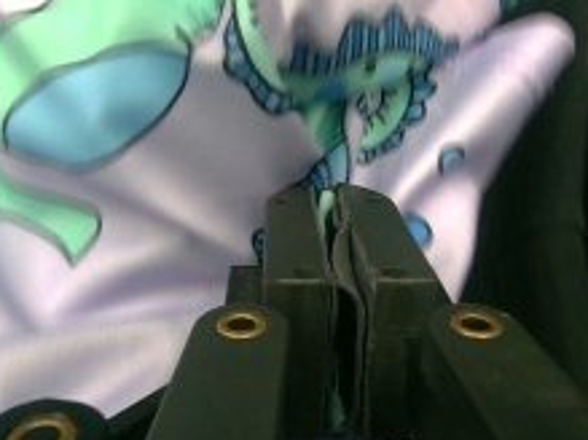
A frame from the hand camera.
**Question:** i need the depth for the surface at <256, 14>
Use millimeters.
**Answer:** 116

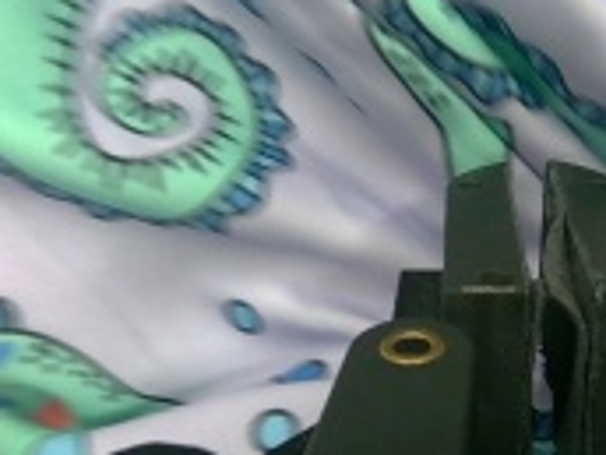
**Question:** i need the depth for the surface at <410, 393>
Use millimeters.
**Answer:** 69

